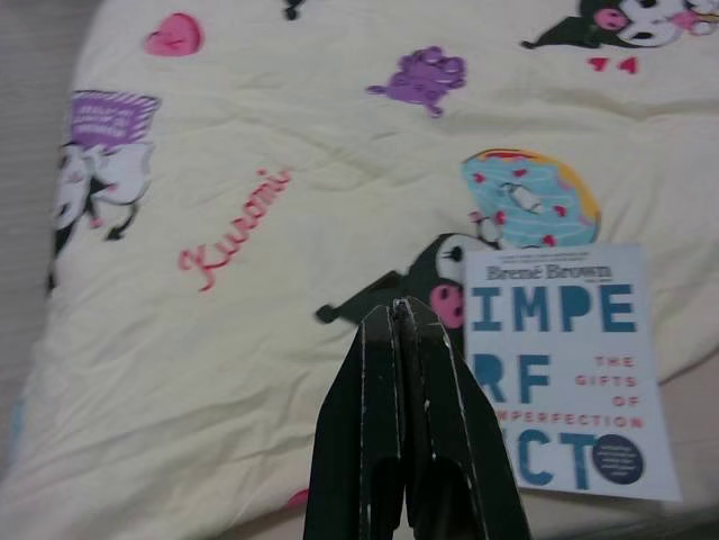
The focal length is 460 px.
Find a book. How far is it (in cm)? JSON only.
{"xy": [562, 371], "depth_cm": 37.3}
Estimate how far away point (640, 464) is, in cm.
33.4
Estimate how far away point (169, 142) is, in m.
0.47
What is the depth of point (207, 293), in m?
0.40
